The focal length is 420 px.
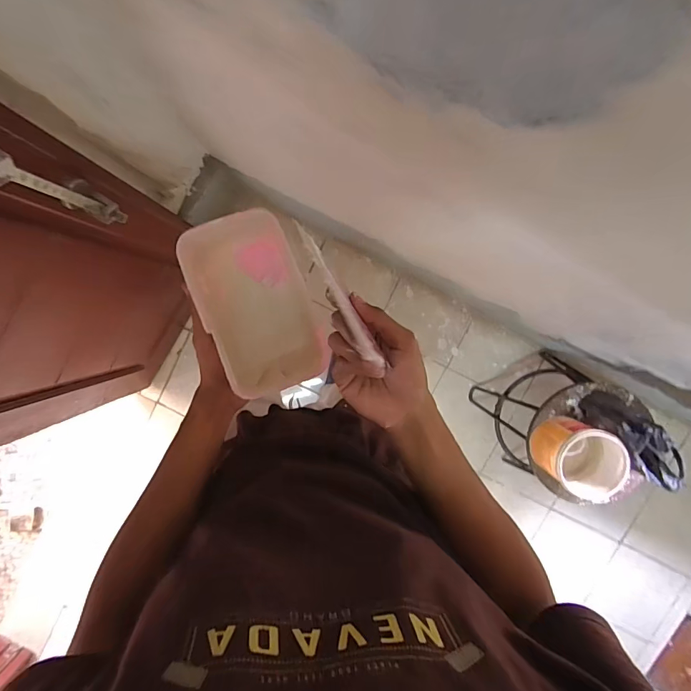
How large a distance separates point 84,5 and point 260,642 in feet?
2.688

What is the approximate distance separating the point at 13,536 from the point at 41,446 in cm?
39.0

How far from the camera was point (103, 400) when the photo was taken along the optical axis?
3.738ft

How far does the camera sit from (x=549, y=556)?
62.86 inches

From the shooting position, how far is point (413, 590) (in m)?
0.290

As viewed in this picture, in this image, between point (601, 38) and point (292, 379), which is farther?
point (292, 379)

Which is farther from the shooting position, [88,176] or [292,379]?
[88,176]

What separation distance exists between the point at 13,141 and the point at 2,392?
0.459m

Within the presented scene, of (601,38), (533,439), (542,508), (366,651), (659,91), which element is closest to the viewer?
(366,651)

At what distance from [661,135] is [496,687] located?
2.810 feet

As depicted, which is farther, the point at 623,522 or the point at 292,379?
the point at 623,522

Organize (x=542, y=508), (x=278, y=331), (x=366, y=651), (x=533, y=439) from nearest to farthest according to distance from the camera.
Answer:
(x=366, y=651) → (x=278, y=331) → (x=533, y=439) → (x=542, y=508)

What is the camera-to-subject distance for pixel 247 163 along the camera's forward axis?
112.3 centimetres

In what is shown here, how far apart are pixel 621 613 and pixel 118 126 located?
7.263 feet

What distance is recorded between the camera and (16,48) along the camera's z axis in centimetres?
58.5

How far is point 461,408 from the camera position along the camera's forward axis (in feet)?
5.109

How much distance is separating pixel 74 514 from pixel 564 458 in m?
1.754

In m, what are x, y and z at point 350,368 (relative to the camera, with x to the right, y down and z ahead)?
(0.003, 0.021, 0.377)

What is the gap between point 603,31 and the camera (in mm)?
295

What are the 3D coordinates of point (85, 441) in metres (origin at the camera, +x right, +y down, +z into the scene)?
(-1.032, 0.385, 1.616)

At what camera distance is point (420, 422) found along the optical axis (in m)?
0.413

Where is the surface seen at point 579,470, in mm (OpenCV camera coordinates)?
(569, 309, 1051)

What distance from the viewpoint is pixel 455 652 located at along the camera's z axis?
0.814 ft
